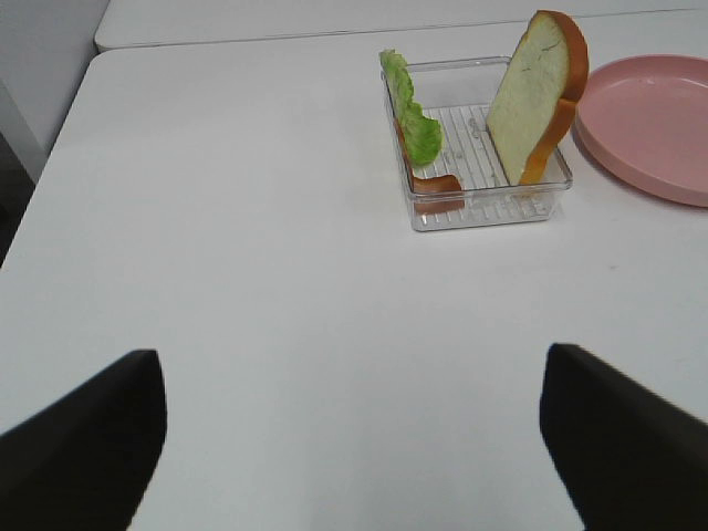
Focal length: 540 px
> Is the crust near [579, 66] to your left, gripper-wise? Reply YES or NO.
NO
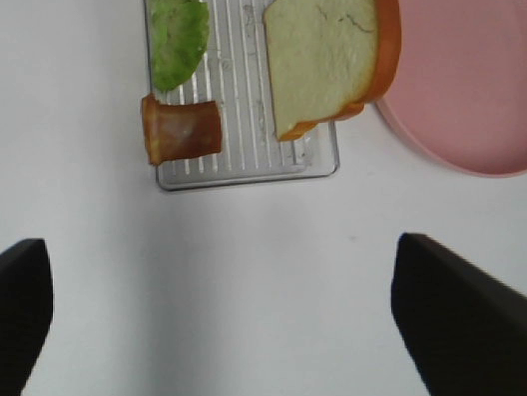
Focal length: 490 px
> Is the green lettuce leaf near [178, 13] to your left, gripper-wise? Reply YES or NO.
YES
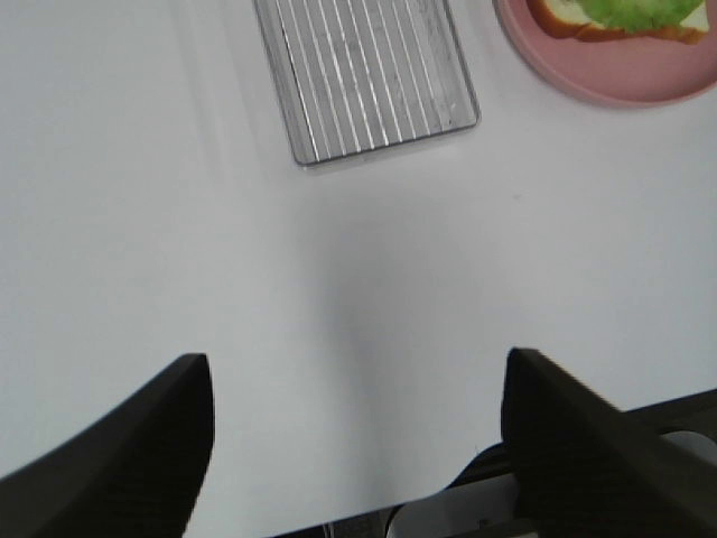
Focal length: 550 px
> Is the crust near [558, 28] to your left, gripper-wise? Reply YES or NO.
NO
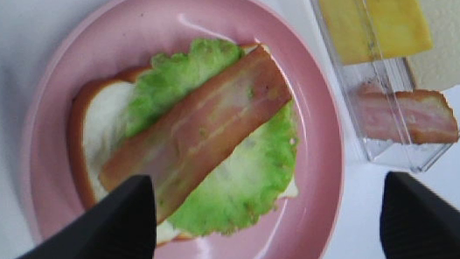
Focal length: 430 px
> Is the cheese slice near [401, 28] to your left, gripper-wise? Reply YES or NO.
NO
